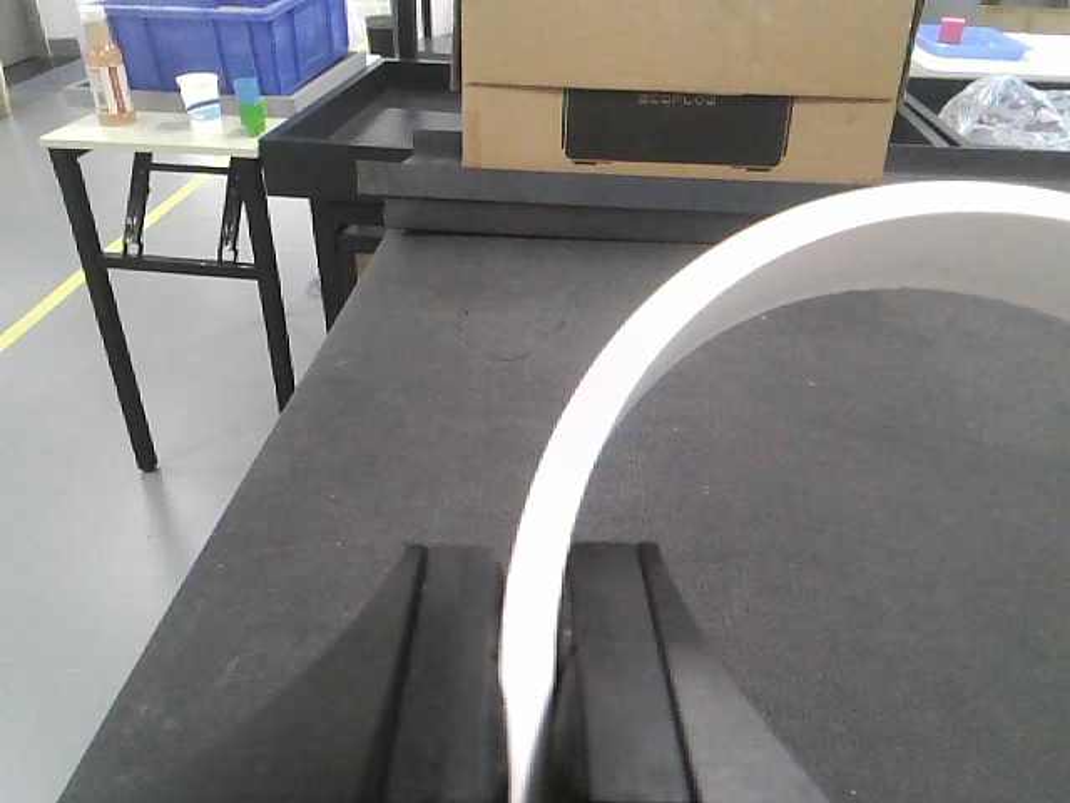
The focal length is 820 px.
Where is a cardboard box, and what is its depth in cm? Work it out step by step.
Position in the image: (686, 86)
Edges: (462, 92), (901, 92)
Span in pixels = 901 - 462 = 439 px
Real span ~ 49.4 cm
Depth = focal length * real span / span in pixels = 820 * 49.4 / 439 = 92.3 cm
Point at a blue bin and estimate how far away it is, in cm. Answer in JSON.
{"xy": [219, 37], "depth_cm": 167.3}
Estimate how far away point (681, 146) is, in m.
0.978
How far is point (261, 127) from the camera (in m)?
1.594
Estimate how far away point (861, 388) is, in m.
0.722
